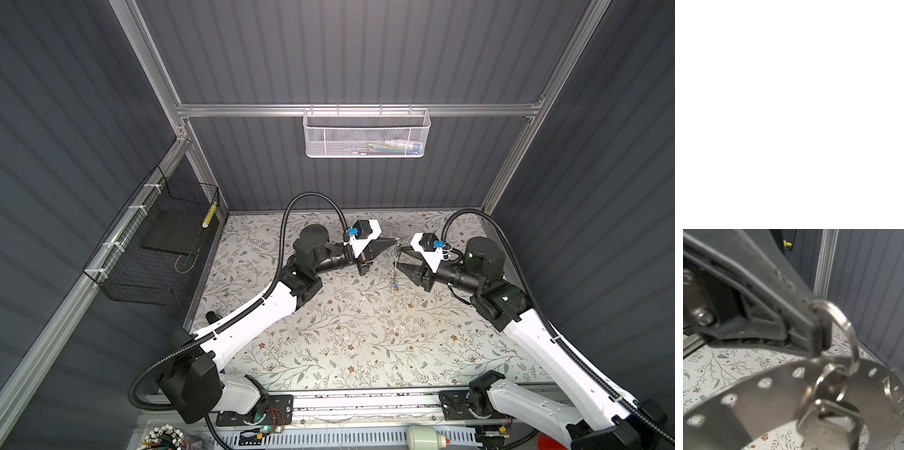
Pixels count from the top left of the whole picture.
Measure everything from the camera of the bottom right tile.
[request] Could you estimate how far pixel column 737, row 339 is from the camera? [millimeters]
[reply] 100 millimeters
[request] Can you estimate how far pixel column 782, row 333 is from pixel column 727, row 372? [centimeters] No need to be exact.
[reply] 53 centimeters
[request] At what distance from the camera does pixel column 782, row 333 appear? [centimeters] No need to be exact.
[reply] 7 centimeters
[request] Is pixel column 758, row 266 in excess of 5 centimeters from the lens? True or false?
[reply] true
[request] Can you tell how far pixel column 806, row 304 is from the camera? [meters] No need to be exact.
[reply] 0.06 meters
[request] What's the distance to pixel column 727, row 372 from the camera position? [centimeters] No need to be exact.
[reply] 56 centimeters
